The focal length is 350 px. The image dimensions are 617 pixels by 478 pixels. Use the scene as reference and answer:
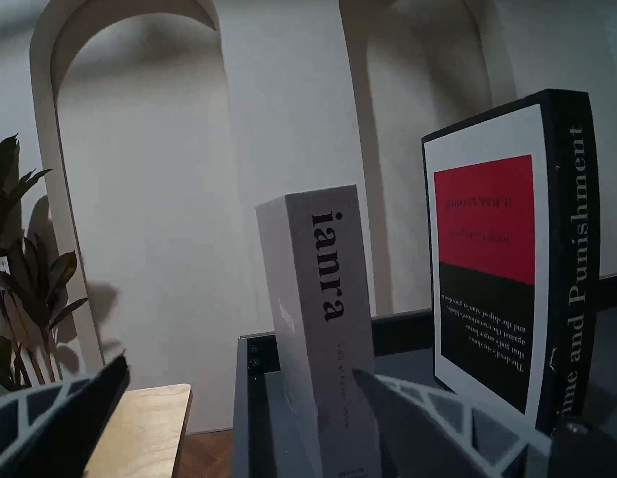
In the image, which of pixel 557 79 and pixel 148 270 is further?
pixel 557 79

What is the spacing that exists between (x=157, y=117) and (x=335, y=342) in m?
1.56

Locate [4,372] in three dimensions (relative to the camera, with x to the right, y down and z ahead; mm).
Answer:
(-1110, 479, 1004)

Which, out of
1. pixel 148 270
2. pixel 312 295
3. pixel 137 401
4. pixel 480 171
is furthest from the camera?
pixel 148 270

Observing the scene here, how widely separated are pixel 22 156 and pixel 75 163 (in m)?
0.25

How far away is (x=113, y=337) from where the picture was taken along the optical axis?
1.50 m

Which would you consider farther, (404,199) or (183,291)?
(404,199)

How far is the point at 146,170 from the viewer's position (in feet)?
4.89

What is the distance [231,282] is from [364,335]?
4.658 feet

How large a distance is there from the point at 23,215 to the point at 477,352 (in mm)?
1590

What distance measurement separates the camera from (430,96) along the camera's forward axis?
68.67 inches

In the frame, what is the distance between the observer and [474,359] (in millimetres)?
321

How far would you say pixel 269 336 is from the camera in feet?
1.45

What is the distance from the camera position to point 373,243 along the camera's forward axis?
5.645 feet

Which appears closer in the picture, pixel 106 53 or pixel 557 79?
pixel 106 53

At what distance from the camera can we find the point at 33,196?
1214mm

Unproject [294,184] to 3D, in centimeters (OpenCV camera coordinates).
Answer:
(-4.9, -22.0, 144.0)

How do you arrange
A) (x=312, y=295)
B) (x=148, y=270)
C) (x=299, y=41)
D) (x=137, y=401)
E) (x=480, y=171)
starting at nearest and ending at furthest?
(x=312, y=295)
(x=480, y=171)
(x=137, y=401)
(x=299, y=41)
(x=148, y=270)

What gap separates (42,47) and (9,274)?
1.00 meters

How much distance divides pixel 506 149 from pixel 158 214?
58.67 inches

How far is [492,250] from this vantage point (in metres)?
0.29

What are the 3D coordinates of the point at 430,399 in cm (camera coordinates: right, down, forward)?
(3.2, 4.0, 8.7)

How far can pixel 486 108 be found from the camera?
1802 mm
